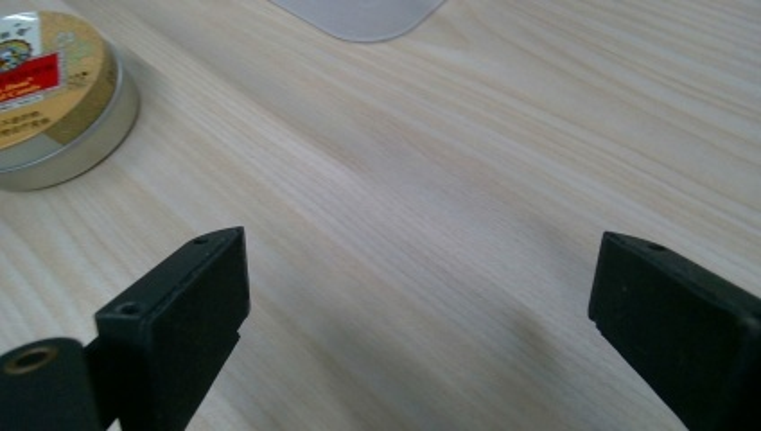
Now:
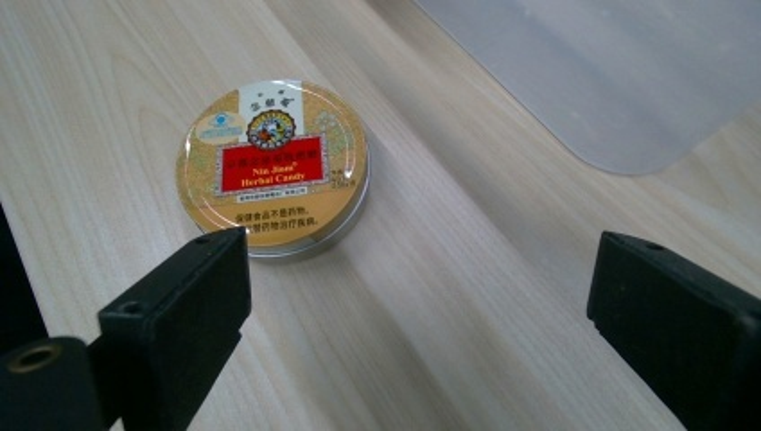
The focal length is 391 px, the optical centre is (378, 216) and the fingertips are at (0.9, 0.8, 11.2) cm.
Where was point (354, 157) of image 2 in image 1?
[92, 61]
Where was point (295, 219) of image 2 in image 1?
[27, 123]
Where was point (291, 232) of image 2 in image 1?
[23, 134]
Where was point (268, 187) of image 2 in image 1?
[1, 103]
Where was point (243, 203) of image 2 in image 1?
out of view
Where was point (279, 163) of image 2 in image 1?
[14, 81]
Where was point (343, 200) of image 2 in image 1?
[79, 95]
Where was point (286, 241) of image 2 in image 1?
[17, 142]
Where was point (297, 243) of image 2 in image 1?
[31, 143]
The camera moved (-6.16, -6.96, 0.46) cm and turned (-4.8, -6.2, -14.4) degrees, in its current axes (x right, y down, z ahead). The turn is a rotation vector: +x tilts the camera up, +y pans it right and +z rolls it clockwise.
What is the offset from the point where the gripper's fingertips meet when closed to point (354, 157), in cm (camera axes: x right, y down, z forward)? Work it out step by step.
Match in image 1: (92, 61)
Lens distortion: small
Corrected for the turn = (92, 61) rotated by (4.8, 6.2, 14.4) degrees = (191, -27)
Shift in y = -27 - 157 = -184 px
Pixels from centre = -27 - 216 = -243 px
Depth = (focal length × move down - pixels from centre × move ahead) / shift = (391 × (-6.96) - (-243) × 0.46) / (-184) = (-2721.36 - (-111.78)) / (-184) = -2609.58 / (-184) = 14.2 cm
Right of the camera = (x - centre x) × depth / focal length = (354 - 378) × 14.2 / 391 = -0.9 cm
Down from the camera = (y - centre y) × depth / focal length = (157 - 216) × 14.2 / 391 = -2.1 cm
From the fingertips = (right, down, depth) - fingertips = (-0.9, -2.1, 14.2) - (0.9, 0.8, 11.2) = (-1.8, -2.9, 3.0) cm
Would closing now pinch that exact spot? no
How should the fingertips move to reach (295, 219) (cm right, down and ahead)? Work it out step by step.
Match in image 1: (27, 123)
Lens distortion: small
Corrected for the turn = (27, 123) rotated by (4.8, 6.2, 14.4) degrees = (122, 21)
Shift in y = 21 - 219 = -198 px
Pixels from centre = 21 - 216 = -195 px
Depth = (focal length × move down - pixels from centre × move ahead) / shift = (391 × (-6.96) - (-195) × 0.46) / (-198) = (-2721.36 - (-89.7)) / (-198) = -2631.66 / (-198) = 13.3 cm
Right of the camera = (x - centre x) × depth / focal length = (295 - 378) × 13.3 / 391 = -2.8 cm
Down from the camera = (y - centre y) × depth / focal length = (219 - 216) × 13.3 / 391 = 0.1 cm
From the fingertips = (right, down, depth) - fingertips = (-2.8, 0.1, 13.3) - (0.9, 0.8, 11.2) = (-3.7, -0.7, 2.1) cm
Would closing now pinch that exact spot? no
